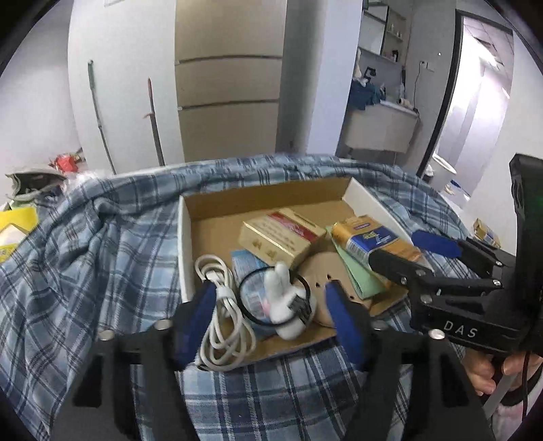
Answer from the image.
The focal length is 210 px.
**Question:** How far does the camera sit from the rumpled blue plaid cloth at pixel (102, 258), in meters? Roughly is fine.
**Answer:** 0.18 m.

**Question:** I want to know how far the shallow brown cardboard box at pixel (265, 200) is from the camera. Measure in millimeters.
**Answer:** 268 mm.

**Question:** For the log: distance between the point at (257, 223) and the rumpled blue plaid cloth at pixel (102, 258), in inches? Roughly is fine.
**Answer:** 7 in.

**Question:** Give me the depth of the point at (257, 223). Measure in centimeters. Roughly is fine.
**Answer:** 19 cm.

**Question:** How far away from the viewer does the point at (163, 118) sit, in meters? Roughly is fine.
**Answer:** 1.20 m.

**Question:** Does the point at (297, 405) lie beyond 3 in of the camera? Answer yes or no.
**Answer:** Yes.

